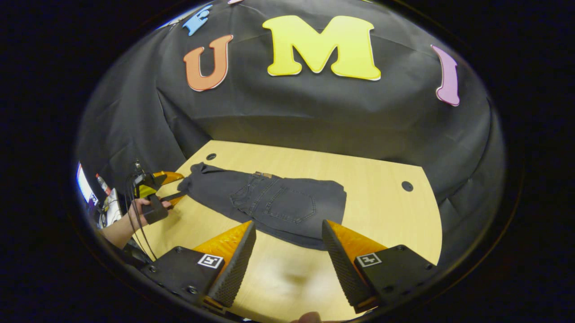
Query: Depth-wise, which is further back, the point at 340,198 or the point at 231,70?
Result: The point at 231,70, I'd say.
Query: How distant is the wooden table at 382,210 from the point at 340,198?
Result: Best guess: 15.5 centimeters.
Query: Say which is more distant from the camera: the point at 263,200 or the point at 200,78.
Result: The point at 200,78, by depth.
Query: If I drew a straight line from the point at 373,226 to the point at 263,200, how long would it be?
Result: About 32.6 centimeters, straight-line.
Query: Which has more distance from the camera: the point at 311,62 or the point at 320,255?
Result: The point at 311,62 is further.
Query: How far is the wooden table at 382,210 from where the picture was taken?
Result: Estimated at 35.8 centimeters.
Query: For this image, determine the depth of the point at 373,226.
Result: It's about 32.3 centimeters away.
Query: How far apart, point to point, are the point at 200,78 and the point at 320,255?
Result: It comes to 93.8 centimeters.
